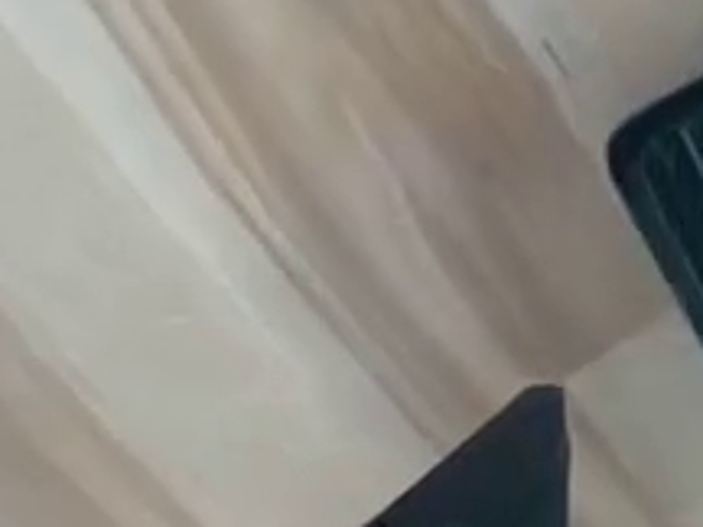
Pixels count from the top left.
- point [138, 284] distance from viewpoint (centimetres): 23
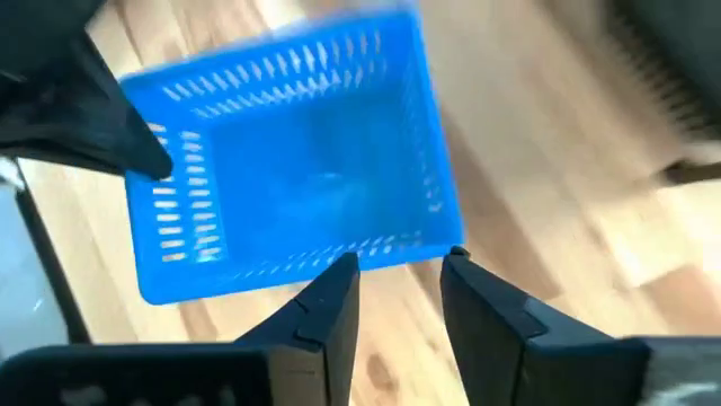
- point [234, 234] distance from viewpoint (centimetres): 26
